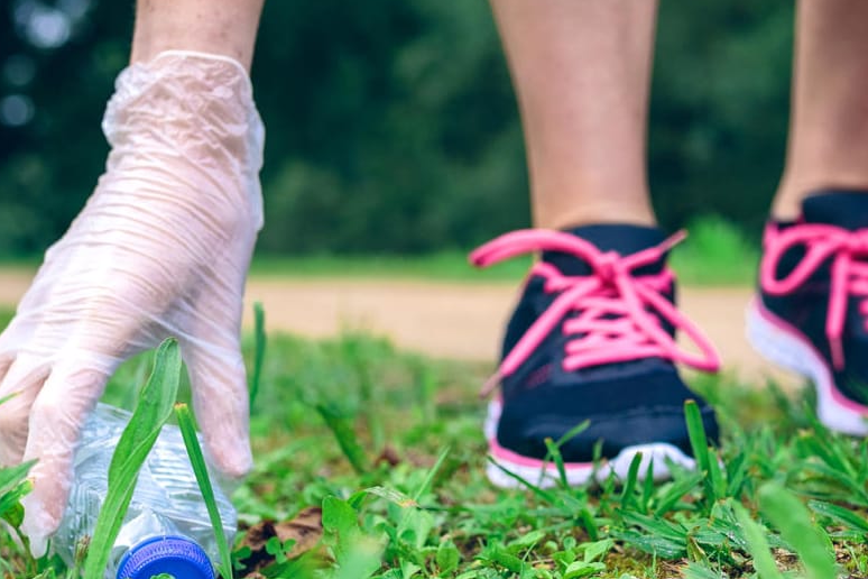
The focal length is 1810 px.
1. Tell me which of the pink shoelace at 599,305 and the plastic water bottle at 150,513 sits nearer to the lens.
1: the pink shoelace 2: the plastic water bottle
2: the plastic water bottle
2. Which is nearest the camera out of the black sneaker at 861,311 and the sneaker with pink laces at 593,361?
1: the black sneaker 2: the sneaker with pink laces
2: the sneaker with pink laces
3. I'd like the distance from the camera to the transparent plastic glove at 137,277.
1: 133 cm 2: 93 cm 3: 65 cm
3: 65 cm
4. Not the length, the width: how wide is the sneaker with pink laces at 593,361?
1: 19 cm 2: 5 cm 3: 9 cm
3: 9 cm
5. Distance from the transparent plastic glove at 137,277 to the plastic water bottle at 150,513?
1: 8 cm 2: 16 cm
1: 8 cm
